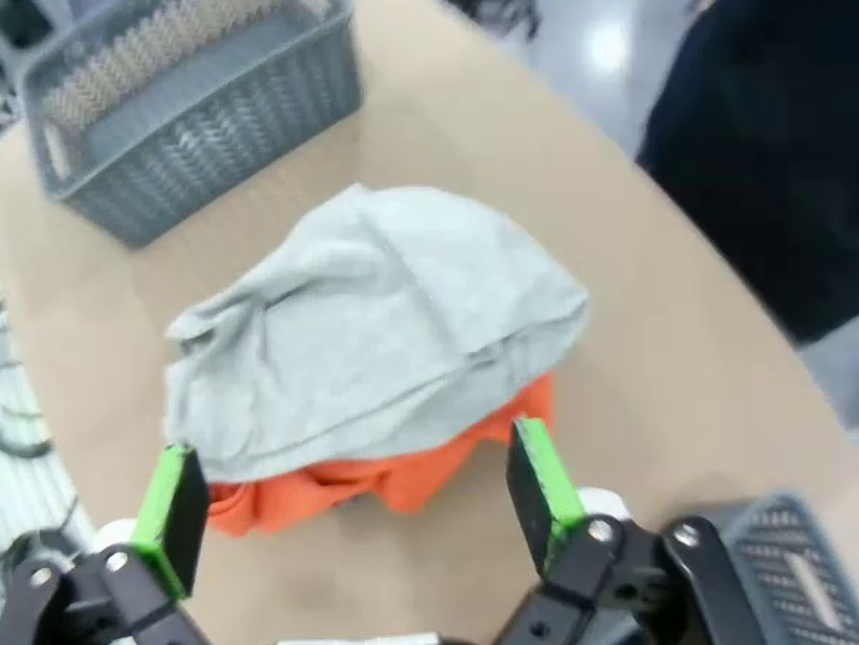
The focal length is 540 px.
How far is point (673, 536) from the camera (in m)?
0.09
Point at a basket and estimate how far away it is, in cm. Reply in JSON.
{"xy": [197, 61], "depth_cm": 54.7}
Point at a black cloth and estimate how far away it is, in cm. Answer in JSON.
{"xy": [751, 133], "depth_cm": 37.0}
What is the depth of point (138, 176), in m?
0.40
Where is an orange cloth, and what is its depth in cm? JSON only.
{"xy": [275, 503], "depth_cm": 35.3}
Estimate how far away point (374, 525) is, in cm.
38.4
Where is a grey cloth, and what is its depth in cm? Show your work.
Position in the image: (407, 308)
Opposite edges: (282, 244), (437, 445)
Apparent size = √((437 - 282)² + (445 - 244)²) = 254 px
True size ≈ 16.8 cm
Distance from the camera = focal length · true size / apparent size = 540 · 16.8 / 254 = 35.7 cm
